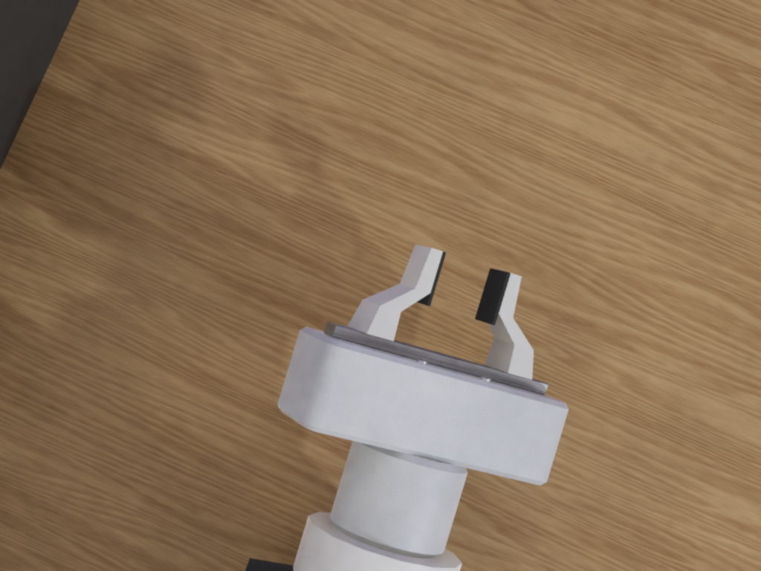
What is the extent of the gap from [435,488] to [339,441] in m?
0.121

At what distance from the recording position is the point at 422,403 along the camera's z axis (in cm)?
56.7

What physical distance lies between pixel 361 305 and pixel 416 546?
113mm

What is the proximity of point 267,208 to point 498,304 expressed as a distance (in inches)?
6.36

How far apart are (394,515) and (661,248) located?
0.750ft

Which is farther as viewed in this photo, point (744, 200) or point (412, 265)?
point (744, 200)

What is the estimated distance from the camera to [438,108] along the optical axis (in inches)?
27.35

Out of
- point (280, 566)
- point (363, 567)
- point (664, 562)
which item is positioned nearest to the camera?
point (363, 567)

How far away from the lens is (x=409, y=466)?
22.29 inches

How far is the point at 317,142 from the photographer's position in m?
0.693

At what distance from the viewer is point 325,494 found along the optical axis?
679 millimetres

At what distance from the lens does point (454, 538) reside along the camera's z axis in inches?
26.68

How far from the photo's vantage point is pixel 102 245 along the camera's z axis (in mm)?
689

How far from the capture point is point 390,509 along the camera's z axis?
56.6 cm

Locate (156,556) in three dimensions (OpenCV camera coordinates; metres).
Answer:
(-0.121, 0.146, 0.677)

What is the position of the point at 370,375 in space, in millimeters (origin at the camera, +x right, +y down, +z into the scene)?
(-4, 40, 555)

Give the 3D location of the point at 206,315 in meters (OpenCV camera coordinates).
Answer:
(-0.095, 0.016, 0.686)

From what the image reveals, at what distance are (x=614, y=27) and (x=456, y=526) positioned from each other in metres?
0.288

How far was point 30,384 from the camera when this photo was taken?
68.3cm

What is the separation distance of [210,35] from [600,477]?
0.323 meters

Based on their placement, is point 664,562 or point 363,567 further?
point 664,562

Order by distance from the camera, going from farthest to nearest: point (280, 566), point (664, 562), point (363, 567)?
point (664, 562) > point (280, 566) > point (363, 567)
